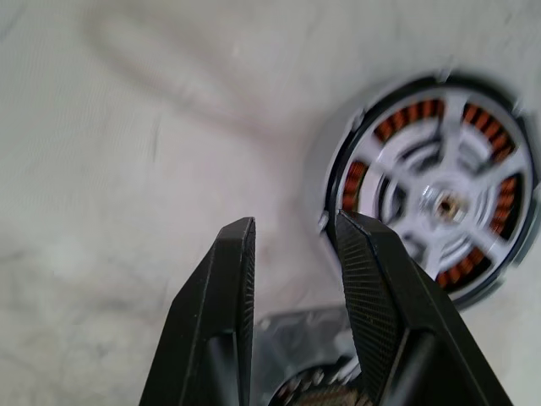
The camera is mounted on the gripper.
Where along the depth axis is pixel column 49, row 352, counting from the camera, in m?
~0.137 m
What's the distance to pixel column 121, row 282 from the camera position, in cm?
~13.7 cm
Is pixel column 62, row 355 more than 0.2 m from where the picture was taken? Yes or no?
no
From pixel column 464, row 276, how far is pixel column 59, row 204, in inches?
~6.6 in
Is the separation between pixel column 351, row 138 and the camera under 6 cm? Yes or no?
no
